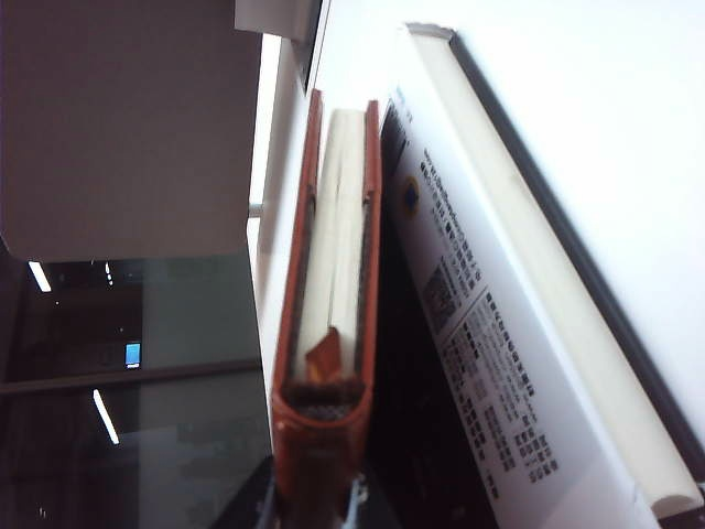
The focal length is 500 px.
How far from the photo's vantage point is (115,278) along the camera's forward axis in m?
3.19

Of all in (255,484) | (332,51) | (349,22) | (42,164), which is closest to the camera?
(255,484)

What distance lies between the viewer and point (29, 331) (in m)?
2.93

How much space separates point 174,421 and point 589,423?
282.2 cm

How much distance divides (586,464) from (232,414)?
2.77m

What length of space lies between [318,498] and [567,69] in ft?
0.40

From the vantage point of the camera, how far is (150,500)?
7.862 feet

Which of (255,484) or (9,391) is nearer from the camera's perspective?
(255,484)

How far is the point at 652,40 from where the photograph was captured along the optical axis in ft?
0.36

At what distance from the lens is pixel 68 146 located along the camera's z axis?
57.3 cm

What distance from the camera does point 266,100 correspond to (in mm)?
604

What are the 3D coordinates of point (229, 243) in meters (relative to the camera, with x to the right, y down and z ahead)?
(-0.203, -0.031, 0.786)

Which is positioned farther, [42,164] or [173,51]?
[42,164]

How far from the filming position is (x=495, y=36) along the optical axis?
16.6 centimetres

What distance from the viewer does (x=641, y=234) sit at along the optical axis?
0.379 ft

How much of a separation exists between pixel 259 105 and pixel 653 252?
1.836 ft

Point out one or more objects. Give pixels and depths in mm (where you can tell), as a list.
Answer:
- printed black book (485, 332): 138 mm
- red book (332, 277)

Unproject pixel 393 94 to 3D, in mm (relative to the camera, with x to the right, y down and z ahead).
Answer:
(13, -64, 191)
